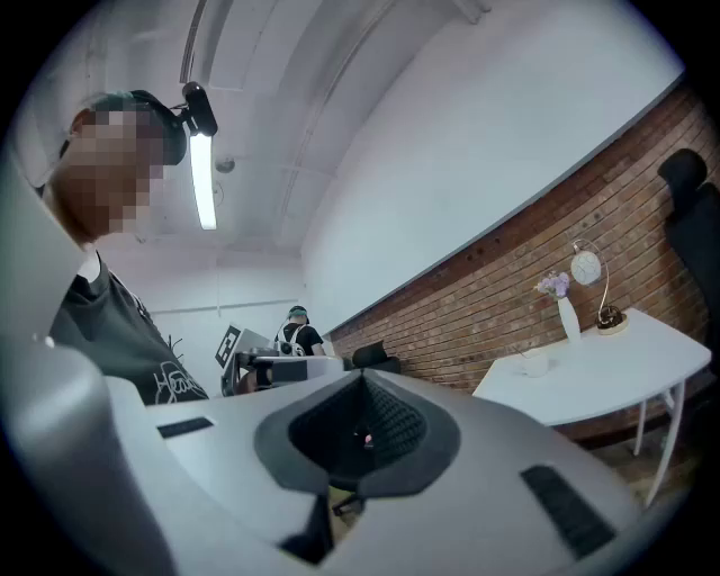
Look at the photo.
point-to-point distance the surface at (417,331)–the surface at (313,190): 2.22 m
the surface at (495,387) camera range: 0.57 m
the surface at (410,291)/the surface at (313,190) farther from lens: The surface at (313,190)
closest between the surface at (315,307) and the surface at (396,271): The surface at (396,271)
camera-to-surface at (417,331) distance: 1.30 m
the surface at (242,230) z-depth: 2.37 m
